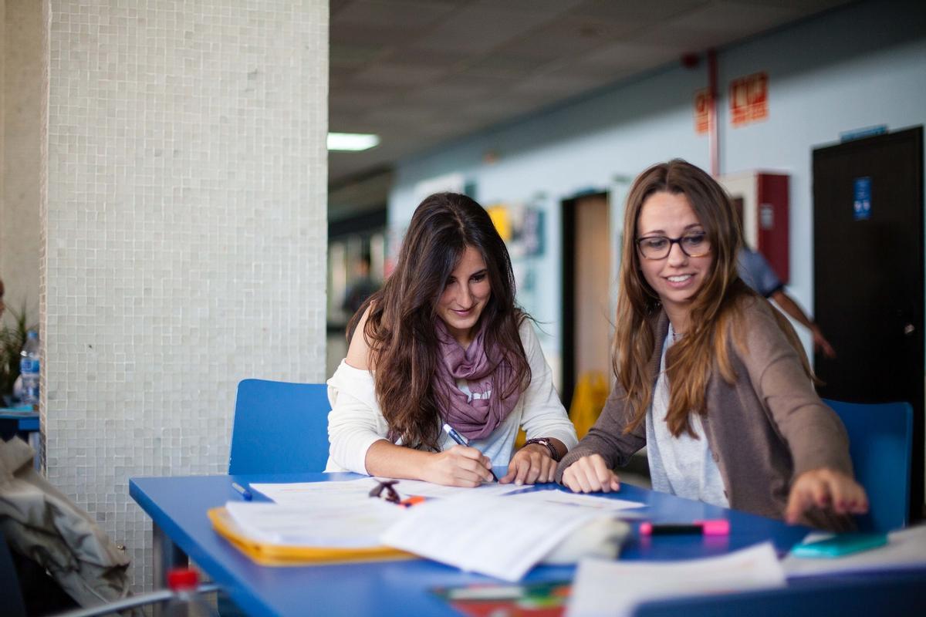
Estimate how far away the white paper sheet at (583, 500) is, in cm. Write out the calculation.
Edges: (516, 491), (634, 510)
Physical size ≈ 18.1 cm
Apparent size = sqrt((634 - 516)^2 + (510 - 491)^2) = 120 px
Focal length ≈ 950 px
Depth = focal length * physical size / apparent size = 950 * 18.1 / 120 = 143.3 cm
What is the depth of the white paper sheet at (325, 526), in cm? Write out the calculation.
Edges: (227, 512), (404, 512)
Physical size ≈ 22.1 cm
Apparent size = 404 - 227 = 177 px
Depth = focal length * physical size / apparent size = 950 * 22.1 / 177 = 118.6 cm
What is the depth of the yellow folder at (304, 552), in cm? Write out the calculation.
Edges: (207, 511), (409, 559)
Physical size ≈ 22.9 cm
Apparent size = sqrt((409 - 207)^2 + (559 - 511)^2) = 208 px
Depth = focal length * physical size / apparent size = 950 * 22.9 / 208 = 104.6 cm
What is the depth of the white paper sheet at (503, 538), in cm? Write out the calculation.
Edges: (383, 540), (597, 513)
Physical size ≈ 23.9 cm
Apparent size = sqrt((597 - 383)^2 + (540 - 513)^2) = 216 px
Depth = focal length * physical size / apparent size = 950 * 23.9 / 216 = 105.1 cm
